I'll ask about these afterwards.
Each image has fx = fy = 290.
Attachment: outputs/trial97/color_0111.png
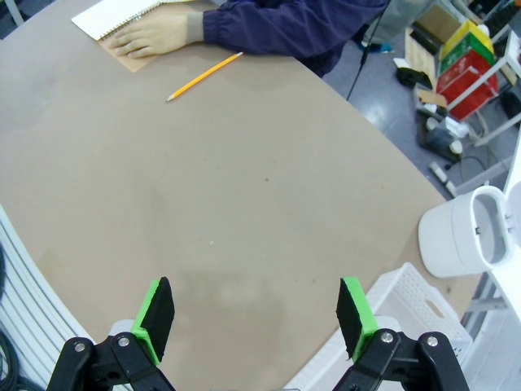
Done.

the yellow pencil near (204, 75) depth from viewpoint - 19.3 inches
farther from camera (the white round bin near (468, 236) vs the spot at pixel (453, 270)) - the spot at pixel (453, 270)
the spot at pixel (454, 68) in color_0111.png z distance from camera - 65.3 inches
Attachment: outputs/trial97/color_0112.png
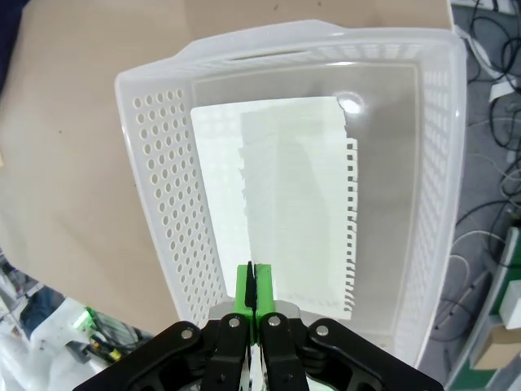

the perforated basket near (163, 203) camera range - 9.1 inches
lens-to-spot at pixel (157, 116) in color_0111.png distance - 18.1 inches
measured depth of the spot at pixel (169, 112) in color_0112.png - 8.8 inches
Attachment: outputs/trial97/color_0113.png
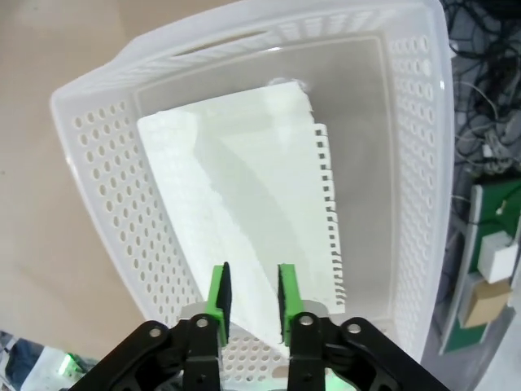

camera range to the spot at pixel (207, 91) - 7.8 inches
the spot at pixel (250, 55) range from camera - 7.2 inches
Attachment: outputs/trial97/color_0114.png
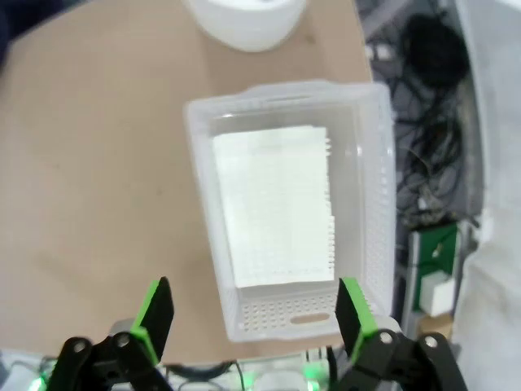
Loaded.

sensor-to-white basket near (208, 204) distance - 12.2 inches
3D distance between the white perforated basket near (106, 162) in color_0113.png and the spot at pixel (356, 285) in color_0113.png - 9.1 inches
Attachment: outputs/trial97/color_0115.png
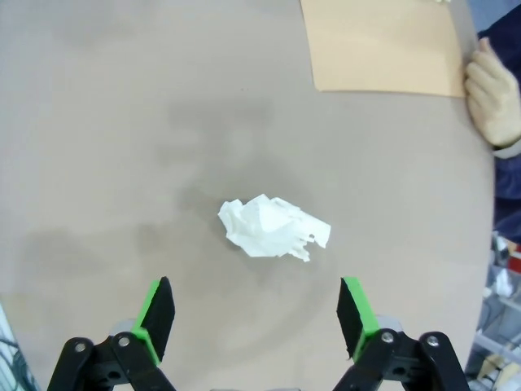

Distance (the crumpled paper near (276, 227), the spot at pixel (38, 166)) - 8.4 inches
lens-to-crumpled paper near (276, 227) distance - 8.1 inches
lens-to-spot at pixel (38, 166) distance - 8.2 inches
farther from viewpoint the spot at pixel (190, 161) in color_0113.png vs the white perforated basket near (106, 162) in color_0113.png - the spot at pixel (190, 161) in color_0113.png
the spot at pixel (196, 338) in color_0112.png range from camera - 3.5 inches
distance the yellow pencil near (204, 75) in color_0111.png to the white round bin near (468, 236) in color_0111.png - 19.9 inches
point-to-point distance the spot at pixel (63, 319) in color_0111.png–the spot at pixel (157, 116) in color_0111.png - 17.3 inches
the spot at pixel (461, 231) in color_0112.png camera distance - 38.3 inches
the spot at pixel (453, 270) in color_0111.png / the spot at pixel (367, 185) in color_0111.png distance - 8.4 inches
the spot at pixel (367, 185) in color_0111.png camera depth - 19.3 inches
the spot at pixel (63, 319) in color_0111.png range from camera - 18.5 inches
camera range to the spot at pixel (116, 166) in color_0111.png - 16.7 inches
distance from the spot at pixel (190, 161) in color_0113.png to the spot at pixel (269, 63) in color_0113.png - 3.7 inches
